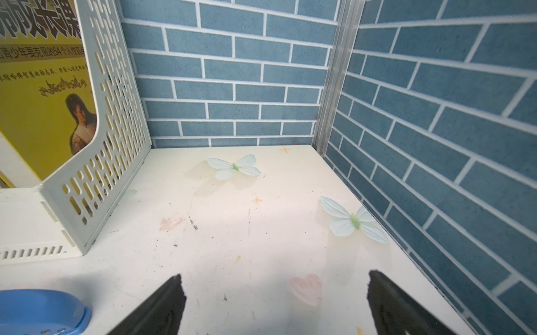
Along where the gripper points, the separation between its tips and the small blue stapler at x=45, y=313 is 0.017 metres.
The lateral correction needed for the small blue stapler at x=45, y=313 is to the left.
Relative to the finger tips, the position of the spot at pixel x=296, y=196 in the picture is higher.
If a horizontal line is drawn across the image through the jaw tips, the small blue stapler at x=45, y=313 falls below it.
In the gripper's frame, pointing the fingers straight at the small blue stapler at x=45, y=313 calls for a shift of 0.166 metres left and 0.062 metres down.
